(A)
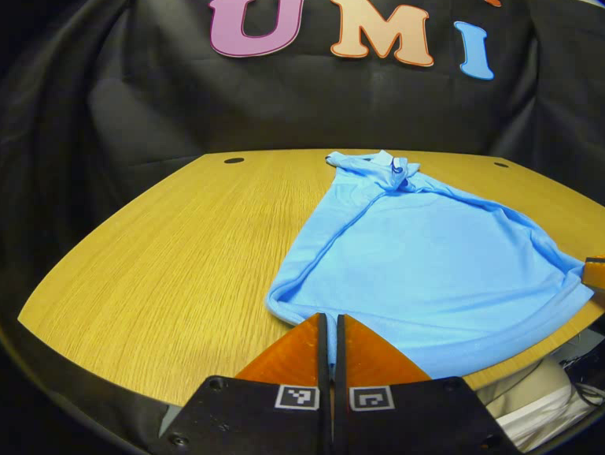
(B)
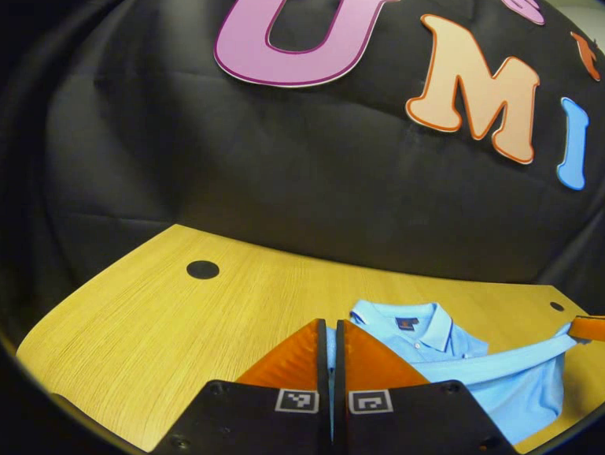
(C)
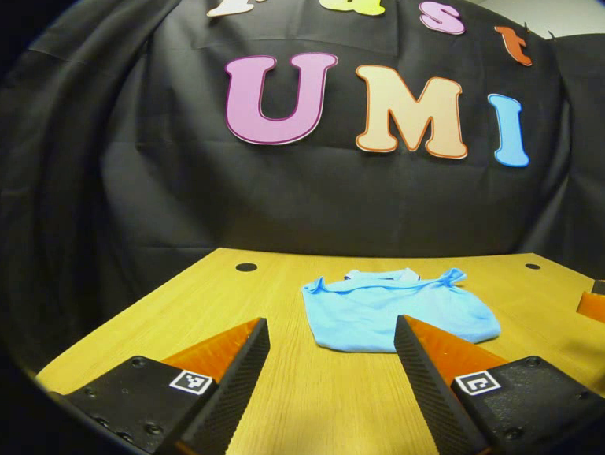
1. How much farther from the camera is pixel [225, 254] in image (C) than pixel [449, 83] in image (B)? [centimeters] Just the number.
35.9
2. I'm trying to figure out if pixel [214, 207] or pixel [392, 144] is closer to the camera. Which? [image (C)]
pixel [392, 144]
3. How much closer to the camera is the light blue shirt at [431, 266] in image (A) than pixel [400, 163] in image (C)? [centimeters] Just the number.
37.6
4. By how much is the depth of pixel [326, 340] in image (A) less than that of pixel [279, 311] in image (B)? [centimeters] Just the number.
20.1
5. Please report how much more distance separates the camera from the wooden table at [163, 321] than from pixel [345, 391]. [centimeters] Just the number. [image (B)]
17.3
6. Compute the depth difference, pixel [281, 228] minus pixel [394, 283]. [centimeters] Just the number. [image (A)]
9.8
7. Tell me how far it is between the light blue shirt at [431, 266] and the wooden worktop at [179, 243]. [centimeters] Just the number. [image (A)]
28.0
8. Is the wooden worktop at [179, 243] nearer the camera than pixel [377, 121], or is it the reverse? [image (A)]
wooden worktop at [179, 243]
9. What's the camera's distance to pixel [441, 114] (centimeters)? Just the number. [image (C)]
54.3
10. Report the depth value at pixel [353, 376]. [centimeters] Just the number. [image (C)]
24.3
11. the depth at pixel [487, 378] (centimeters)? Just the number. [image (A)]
10.2
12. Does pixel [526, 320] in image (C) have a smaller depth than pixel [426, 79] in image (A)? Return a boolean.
True
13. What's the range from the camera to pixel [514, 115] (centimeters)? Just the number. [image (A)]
57.7
